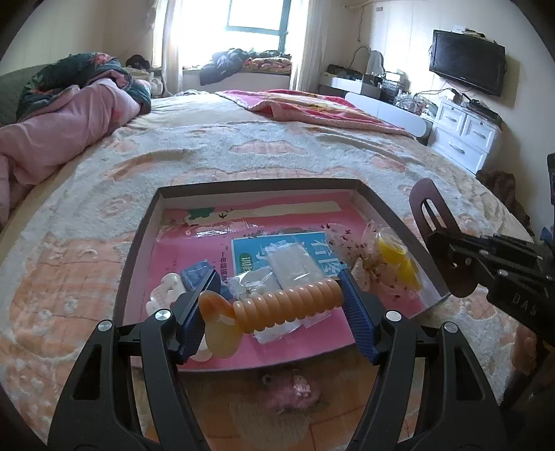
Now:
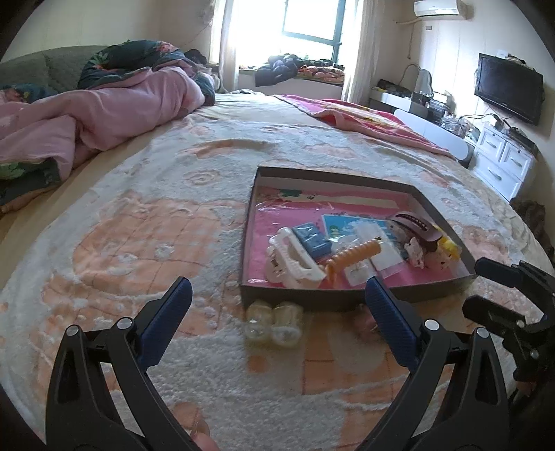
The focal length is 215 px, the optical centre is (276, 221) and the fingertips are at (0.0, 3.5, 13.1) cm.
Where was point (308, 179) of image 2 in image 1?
[222, 192]
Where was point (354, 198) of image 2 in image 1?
[281, 207]
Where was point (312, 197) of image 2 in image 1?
[225, 215]
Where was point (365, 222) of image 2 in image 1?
[287, 244]
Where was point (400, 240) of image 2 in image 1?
[340, 259]
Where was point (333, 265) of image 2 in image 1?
[226, 324]
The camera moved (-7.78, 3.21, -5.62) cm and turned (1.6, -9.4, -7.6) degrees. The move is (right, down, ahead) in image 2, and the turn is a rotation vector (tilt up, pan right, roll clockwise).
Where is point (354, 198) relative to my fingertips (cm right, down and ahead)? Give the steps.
In image 1: (281, 207)
Lens distortion: too large to triangulate
Depth by eye ≈ 34.9 cm
Right of the camera ≈ 13.3 cm
Down from the camera ≈ -3.8 cm
Offset = (right, down, depth) − fingertips = (13.3, -3.8, 34.9) − (0.0, 3.5, 13.1) = (13.3, -7.3, 21.8) cm
If I closed now, would that point be between the fingertips? no
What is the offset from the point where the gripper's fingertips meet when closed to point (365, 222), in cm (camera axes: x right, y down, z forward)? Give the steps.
In image 1: (287, 244)
Lens distortion: too large to triangulate
Depth by eye ≈ 26.5 cm
Right of the camera ≈ 11.7 cm
Down from the camera ≈ 0.2 cm
Offset = (right, down, depth) − fingertips = (11.7, 0.2, 26.5) − (0.0, 3.5, 13.1) = (11.7, -3.3, 13.4) cm
If I closed now, would that point be between the fingertips? no
